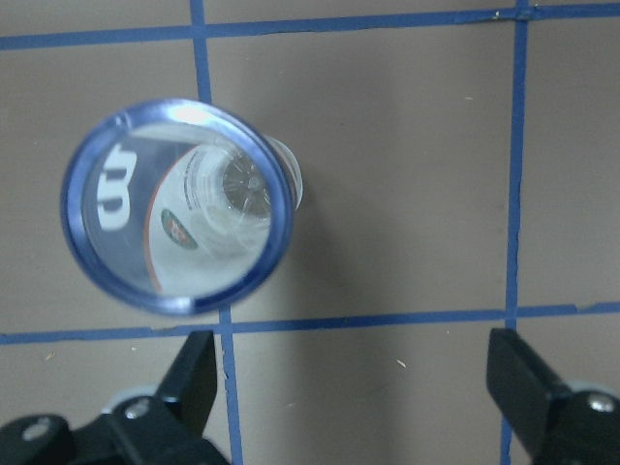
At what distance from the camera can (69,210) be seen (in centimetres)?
15.1

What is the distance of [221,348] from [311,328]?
0.079 m

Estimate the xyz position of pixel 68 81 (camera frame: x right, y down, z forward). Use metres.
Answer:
(-0.192, -0.114, 0.347)

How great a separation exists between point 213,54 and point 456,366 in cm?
32.4

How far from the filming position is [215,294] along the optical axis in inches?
6.30

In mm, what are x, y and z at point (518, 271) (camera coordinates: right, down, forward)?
(167, 34, 376)

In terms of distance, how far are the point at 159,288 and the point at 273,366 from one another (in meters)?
0.248

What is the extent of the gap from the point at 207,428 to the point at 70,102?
0.964 ft

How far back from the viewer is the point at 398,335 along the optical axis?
385 millimetres

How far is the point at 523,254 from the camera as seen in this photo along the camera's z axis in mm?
373

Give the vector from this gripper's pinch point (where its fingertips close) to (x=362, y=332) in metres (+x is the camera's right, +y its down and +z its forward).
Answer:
(0.026, 0.048, 0.225)

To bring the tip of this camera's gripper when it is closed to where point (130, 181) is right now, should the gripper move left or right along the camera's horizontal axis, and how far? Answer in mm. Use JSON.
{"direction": "left", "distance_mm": 81}

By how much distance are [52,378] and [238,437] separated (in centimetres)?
16.9

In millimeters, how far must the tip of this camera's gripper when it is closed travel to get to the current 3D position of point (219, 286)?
50

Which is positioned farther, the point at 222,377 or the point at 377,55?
the point at 222,377

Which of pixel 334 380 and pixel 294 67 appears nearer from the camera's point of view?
pixel 294 67

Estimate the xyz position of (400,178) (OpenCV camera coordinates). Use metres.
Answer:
(0.066, -0.042, 0.362)

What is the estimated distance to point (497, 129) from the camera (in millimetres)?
356

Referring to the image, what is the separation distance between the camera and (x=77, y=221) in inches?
5.98

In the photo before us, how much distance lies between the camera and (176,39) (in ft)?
1.122

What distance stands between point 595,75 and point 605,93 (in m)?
0.017

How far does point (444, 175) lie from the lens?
36.2 centimetres

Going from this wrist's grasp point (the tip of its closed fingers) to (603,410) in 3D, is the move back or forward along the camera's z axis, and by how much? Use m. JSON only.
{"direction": "back", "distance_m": 0.064}

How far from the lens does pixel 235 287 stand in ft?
0.525

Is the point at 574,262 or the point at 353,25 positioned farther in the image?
the point at 574,262
